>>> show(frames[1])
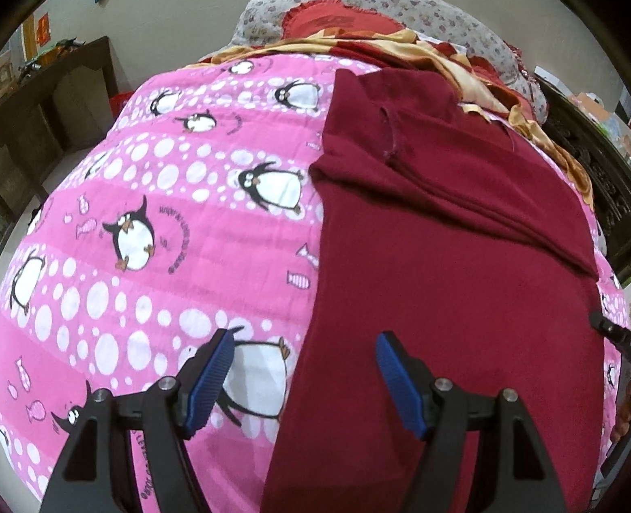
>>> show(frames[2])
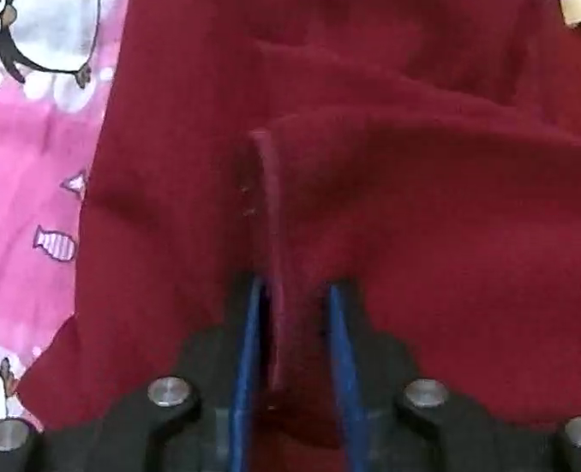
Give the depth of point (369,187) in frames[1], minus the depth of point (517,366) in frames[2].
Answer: 30 millimeters.
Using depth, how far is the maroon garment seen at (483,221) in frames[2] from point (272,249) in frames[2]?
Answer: Approximately 71 millimeters.
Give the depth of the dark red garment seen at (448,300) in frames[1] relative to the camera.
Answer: Approximately 143 millimeters.
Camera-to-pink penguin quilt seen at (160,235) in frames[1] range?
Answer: Approximately 141 millimeters.
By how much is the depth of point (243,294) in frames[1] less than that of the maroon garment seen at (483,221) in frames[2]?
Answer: 21 millimeters.
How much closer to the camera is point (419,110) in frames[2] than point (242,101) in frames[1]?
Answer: 81 millimeters.
